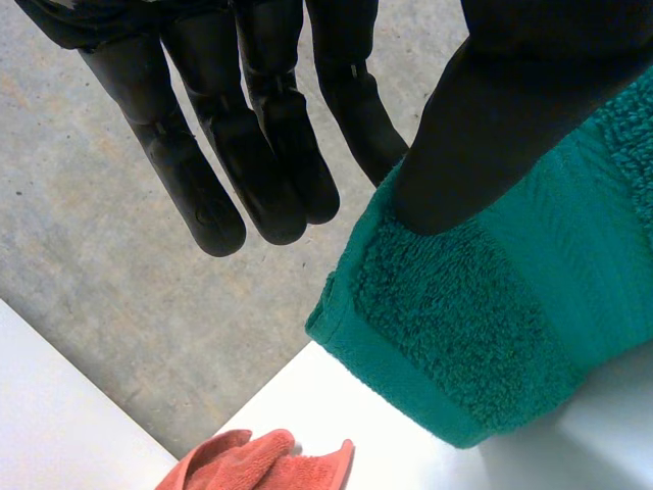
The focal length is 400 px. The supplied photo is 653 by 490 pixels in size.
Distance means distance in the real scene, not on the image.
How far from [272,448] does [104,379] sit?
405mm

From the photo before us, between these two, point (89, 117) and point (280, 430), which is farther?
point (89, 117)

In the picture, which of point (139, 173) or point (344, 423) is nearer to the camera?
point (344, 423)

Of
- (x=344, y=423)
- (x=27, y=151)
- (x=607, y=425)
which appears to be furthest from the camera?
(x=27, y=151)

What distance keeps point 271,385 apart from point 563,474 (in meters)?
0.494

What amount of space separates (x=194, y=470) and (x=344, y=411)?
0.149 meters

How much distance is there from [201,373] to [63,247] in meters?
0.284

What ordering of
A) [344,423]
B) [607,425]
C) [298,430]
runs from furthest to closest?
1. [298,430]
2. [344,423]
3. [607,425]

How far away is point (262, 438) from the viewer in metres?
0.371

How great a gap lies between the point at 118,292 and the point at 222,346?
0.591 feet

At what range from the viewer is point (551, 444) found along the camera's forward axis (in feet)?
0.656

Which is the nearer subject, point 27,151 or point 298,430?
point 298,430

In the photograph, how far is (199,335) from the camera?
0.636 meters

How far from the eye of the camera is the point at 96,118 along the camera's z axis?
59.8 centimetres

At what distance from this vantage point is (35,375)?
53.8 centimetres

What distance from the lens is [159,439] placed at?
0.631m

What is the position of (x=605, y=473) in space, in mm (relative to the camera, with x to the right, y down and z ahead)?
(120, 97, 172)

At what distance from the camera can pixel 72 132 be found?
594mm

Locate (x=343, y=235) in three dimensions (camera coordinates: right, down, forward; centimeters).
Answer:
(2.6, -2.2, 66.6)

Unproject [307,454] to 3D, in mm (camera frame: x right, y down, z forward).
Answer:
(-18, 187, 361)

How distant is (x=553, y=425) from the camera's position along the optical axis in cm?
20.7

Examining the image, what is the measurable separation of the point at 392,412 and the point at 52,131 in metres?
0.616

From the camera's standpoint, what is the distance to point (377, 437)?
308 millimetres
